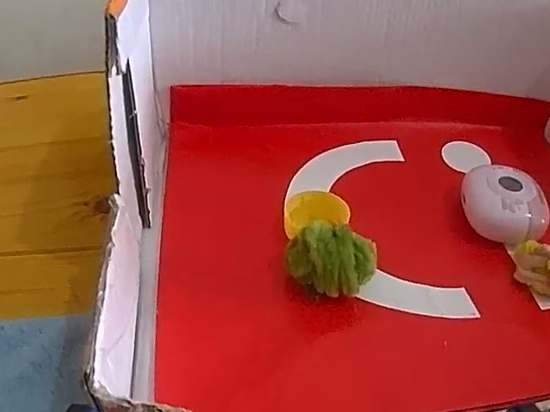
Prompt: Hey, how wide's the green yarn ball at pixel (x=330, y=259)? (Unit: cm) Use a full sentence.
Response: The true width of the green yarn ball at pixel (x=330, y=259) is 3.4 centimetres.

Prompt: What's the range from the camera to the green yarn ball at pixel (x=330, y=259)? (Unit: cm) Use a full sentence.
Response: The camera sees the green yarn ball at pixel (x=330, y=259) at a depth of 19.7 centimetres.

